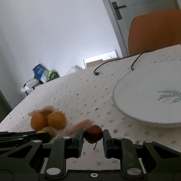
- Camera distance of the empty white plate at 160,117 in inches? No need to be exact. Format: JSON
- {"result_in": 8}
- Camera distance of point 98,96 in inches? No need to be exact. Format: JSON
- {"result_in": 13}
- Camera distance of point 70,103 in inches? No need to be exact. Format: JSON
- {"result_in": 14}
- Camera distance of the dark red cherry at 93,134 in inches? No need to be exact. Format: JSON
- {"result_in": 5}
